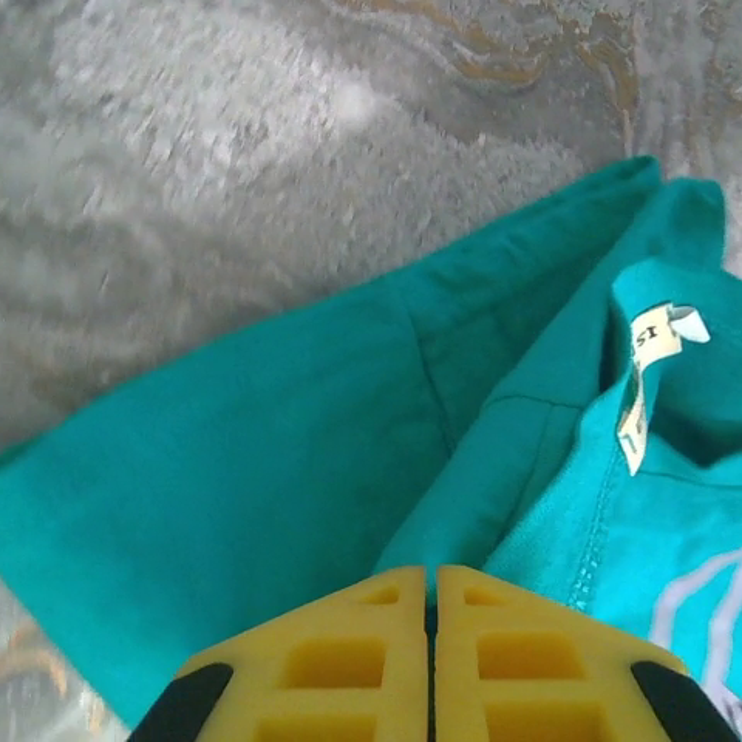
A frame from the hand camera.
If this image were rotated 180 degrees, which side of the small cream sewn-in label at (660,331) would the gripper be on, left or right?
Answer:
right
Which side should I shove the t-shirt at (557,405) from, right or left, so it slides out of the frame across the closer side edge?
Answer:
left
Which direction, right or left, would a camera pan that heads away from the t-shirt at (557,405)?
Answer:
left
